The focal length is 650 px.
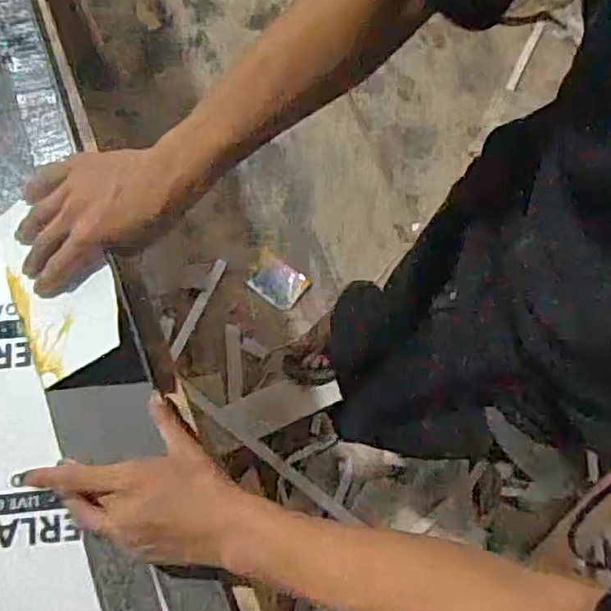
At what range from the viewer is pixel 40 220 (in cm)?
49.1

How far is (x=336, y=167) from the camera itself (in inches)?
56.58

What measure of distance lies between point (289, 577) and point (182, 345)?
0.935m

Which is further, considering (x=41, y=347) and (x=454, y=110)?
(x=454, y=110)

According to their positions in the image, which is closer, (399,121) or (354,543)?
(354,543)

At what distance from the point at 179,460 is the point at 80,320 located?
0.135 meters

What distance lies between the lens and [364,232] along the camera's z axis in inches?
56.00

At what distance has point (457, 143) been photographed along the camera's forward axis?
59.25 inches

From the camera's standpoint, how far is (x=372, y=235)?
1.420m

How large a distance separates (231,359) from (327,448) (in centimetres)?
26.2

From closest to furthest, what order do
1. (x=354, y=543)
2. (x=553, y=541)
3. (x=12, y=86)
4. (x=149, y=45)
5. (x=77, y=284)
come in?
(x=354, y=543) < (x=77, y=284) < (x=12, y=86) < (x=553, y=541) < (x=149, y=45)

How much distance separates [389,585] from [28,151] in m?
0.458

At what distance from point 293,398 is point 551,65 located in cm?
94.5

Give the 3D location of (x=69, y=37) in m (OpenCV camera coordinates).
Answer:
(-0.525, -0.598, 1.403)

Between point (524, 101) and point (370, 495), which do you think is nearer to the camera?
point (370, 495)

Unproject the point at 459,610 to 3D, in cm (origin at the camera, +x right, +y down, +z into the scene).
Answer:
(8.3, 16.4, 36.1)

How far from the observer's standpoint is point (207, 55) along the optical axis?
1.454 metres

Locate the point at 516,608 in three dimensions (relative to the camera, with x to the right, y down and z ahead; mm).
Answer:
(111, 159, 353)

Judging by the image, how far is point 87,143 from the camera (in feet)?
1.976

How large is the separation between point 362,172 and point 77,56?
697 mm

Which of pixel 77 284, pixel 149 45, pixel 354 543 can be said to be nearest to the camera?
pixel 354 543

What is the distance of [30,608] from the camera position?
0.502 metres

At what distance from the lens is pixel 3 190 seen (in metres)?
0.559
